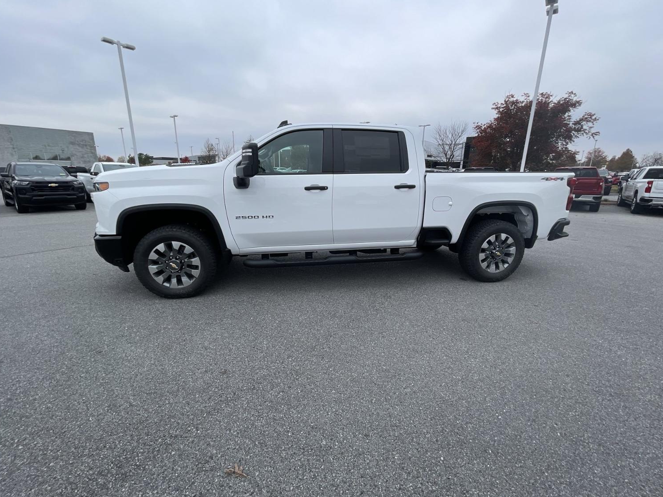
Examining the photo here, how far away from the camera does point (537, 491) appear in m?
1.68

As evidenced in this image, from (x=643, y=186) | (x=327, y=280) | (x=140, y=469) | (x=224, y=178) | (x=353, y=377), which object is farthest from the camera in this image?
(x=643, y=186)

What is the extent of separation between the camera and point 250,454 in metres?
1.87

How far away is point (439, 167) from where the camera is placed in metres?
5.91

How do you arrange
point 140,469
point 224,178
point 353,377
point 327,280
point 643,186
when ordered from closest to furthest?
1. point 140,469
2. point 353,377
3. point 224,178
4. point 327,280
5. point 643,186

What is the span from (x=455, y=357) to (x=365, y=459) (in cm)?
131

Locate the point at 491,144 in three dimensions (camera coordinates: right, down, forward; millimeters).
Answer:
(9403, -6076, 19746)

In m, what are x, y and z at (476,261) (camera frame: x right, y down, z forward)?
(1.95, 0.18, 4.53)

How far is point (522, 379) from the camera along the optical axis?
8.34ft

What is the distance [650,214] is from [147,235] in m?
17.3

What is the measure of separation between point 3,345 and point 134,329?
104cm

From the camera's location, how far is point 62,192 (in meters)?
11.7

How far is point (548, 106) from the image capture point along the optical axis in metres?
18.6

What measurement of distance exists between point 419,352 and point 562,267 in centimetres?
391

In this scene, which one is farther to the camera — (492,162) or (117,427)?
(492,162)

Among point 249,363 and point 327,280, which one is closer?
point 249,363

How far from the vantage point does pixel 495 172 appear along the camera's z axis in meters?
4.38

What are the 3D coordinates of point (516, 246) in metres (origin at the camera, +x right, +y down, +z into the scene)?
(2.52, -0.03, 4.58)

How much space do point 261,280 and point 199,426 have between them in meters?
2.70

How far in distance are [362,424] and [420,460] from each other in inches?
15.3

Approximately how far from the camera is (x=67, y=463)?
179 centimetres

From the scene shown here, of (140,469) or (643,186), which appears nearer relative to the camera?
(140,469)

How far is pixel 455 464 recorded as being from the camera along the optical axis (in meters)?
1.82
